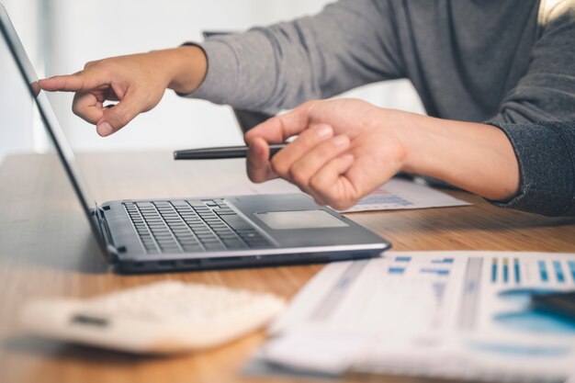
The point at [494, 175] further away than the point at [253, 83]?
Answer: no
How far back from the lens is the white paper sheet at [378, 197]? Give it in millimeters. Tell me briefly.
Answer: Roughly 1043 mm.
please estimate depth for the black pen at [221, 152]
Give it in millimeters. Tell me briefly.
Answer: 924 mm, roughly.
I'd like the distance from the camera to the laptop keyboard. Give it in millimeters. Tell me briefly.
Answer: Estimated at 827 mm.
The point at [573, 88] is it farther from camera than the point at [310, 49]?
Answer: no
